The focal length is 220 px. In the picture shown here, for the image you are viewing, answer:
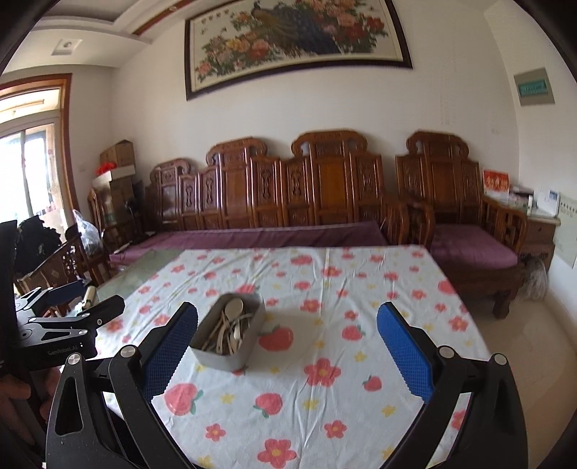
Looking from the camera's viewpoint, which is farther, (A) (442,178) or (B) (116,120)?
(B) (116,120)

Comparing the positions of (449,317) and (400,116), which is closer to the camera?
(449,317)

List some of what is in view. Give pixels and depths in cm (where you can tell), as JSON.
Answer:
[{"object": "grey metal tin", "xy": [231, 357], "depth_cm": 36.9}, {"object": "beige spoon", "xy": [233, 308], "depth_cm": 55.0}, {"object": "side cabinet", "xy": [537, 231]}]

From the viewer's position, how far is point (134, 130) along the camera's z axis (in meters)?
1.71

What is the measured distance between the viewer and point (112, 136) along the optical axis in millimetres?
1790

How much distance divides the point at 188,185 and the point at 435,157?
193.2 centimetres

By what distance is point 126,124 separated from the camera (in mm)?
1699

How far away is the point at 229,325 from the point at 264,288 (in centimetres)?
18.9

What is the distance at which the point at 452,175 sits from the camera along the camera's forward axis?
1.18 metres

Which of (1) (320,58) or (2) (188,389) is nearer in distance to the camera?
(2) (188,389)

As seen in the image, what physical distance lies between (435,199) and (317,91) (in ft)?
3.64

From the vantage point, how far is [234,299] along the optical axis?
566 millimetres

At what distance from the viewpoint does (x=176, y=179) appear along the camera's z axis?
5.693ft

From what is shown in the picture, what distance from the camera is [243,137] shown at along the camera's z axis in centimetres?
153.4

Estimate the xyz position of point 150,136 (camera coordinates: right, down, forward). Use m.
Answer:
(-1.336, -1.044, 1.696)

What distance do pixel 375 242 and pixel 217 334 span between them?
0.93m

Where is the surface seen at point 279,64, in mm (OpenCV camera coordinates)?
(-55, -1311, 1238)

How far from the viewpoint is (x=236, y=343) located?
436 millimetres
